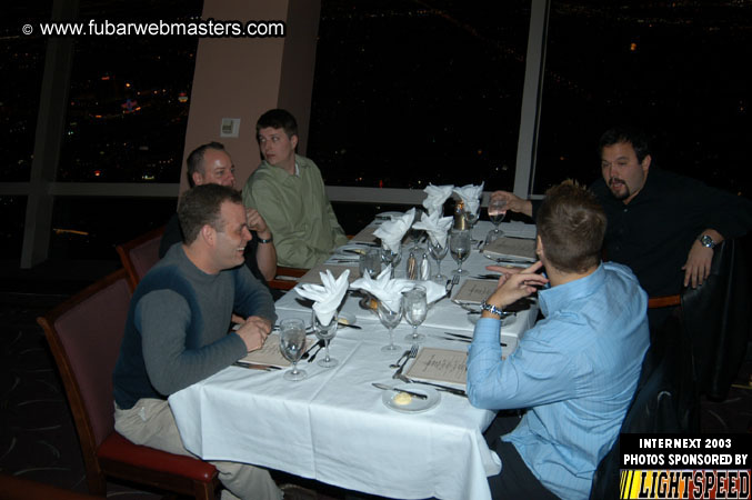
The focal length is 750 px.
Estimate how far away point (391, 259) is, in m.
2.971
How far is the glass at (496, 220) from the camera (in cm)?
340.8
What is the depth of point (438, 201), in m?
3.479
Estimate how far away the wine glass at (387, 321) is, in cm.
243.0
